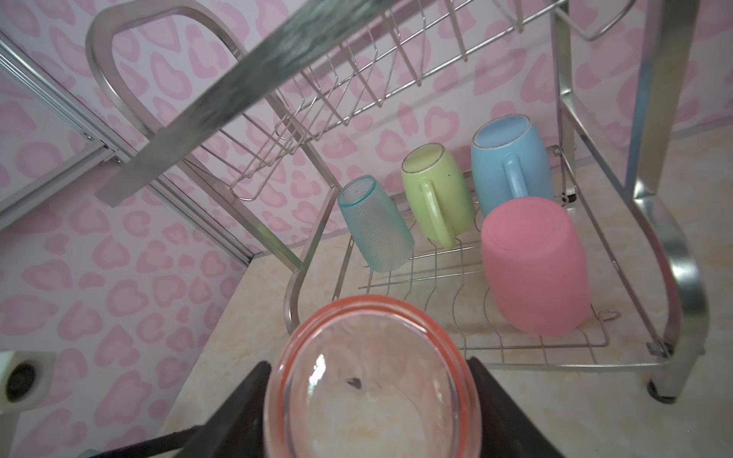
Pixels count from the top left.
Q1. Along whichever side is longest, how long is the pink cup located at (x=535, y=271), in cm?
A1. 11.6 cm

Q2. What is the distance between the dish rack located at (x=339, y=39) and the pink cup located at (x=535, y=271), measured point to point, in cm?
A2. 18.4 cm

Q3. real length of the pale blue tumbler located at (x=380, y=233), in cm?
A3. 12.9 cm

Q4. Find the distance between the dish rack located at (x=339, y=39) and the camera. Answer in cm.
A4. 7.8 cm

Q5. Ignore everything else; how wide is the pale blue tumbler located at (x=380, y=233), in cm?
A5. 6.9 cm

